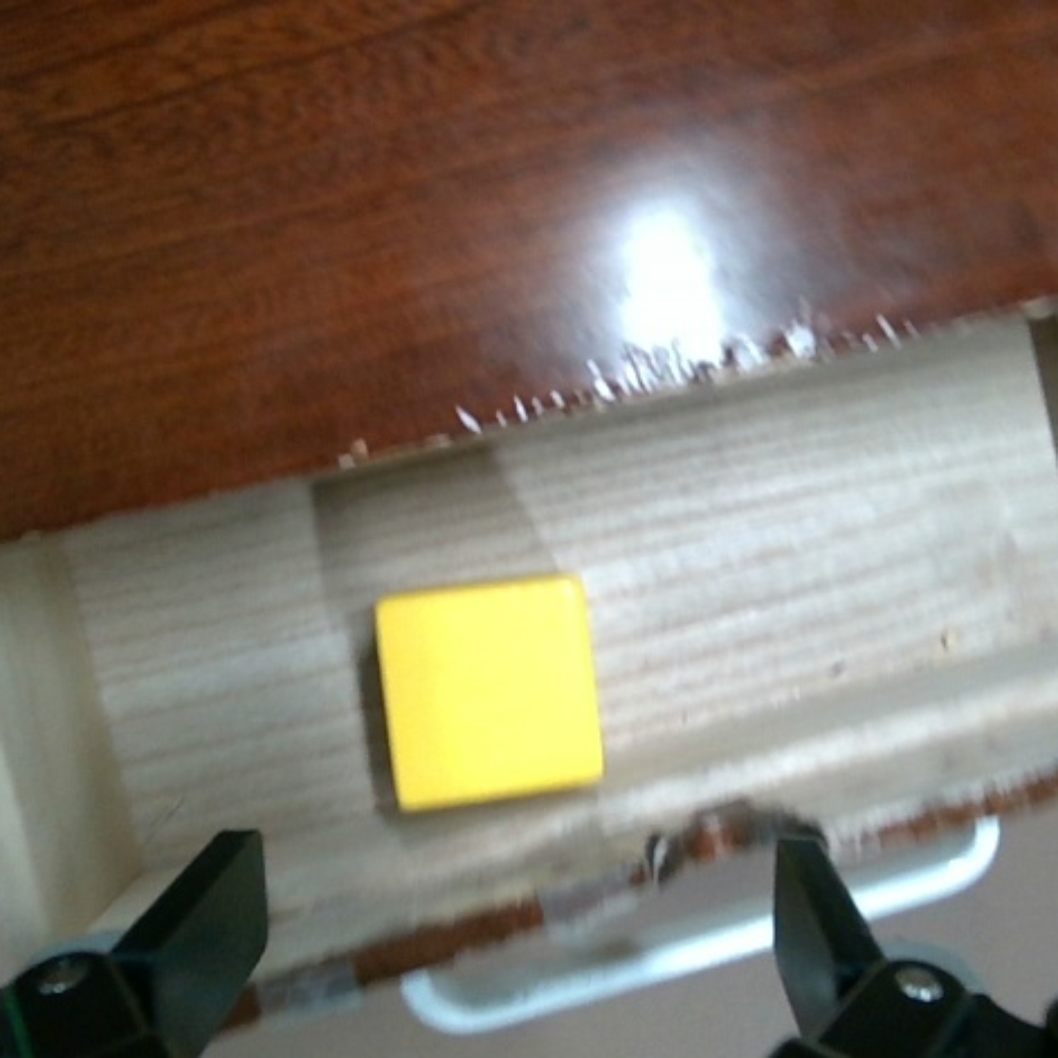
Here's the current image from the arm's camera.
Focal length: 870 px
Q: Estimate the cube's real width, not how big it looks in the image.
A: 0.050 metres.
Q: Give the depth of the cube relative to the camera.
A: 0.201 metres.
